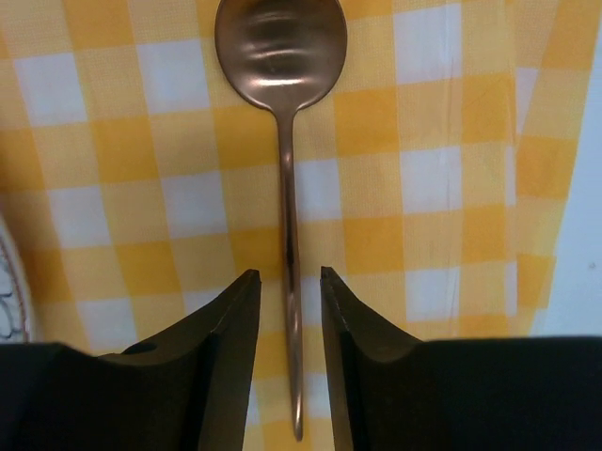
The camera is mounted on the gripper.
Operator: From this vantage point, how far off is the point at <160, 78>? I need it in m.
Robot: roughly 0.147 m
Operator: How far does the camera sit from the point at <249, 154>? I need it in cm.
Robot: roughly 15.4 cm
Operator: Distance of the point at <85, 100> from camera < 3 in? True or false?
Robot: false
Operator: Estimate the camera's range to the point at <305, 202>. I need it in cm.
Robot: roughly 15.9 cm
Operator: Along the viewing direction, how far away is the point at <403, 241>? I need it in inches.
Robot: roughly 6.4 in
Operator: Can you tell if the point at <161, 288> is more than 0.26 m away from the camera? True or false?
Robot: false
